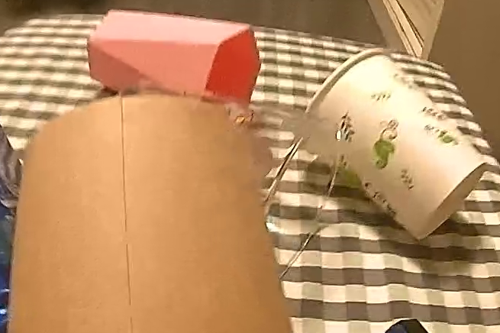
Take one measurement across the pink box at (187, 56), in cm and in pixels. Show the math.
Physical size ≈ 10.7 cm
Endpoints: (88, 48), (260, 63)
Size in pixels = sqrt((260 - 88)^2 + (63 - 48)^2) = 173 px
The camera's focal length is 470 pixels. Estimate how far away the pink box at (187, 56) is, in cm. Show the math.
Depth = focal length * physical size / size in pixels = 470 * 10.7 / 173 = 29.1 cm
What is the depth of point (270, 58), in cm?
35.4
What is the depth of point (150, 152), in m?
0.12
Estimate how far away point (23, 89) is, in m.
0.32
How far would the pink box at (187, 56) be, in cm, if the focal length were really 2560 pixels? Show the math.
Depth = focal length * physical size / size in pixels = 2560 * 10.7 / 173 = 158.3 cm
